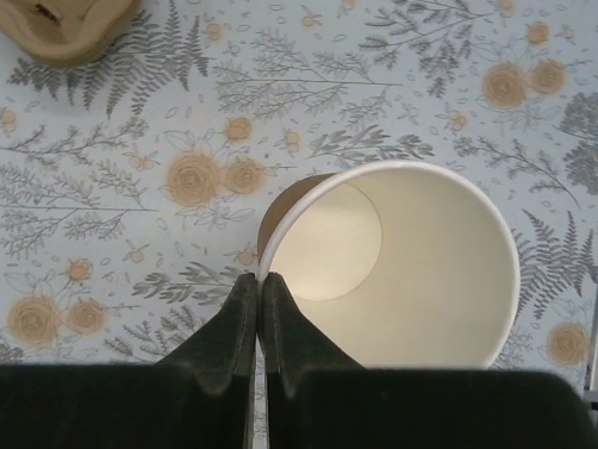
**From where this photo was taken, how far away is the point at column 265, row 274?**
13.8 centimeters.

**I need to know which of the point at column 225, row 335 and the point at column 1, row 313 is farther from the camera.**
The point at column 1, row 313 is the farther one.

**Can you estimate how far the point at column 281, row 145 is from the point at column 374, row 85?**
My estimate is 9.4 centimeters.

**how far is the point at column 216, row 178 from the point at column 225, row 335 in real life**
I get 29.9 centimeters.

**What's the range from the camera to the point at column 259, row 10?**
The point at column 259, row 10 sits about 38.0 centimeters away.

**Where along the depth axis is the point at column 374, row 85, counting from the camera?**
About 39.8 centimeters from the camera.

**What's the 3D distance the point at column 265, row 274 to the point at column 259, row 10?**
Straight line: 30.8 centimeters.

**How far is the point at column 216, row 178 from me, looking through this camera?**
About 38.1 centimeters.

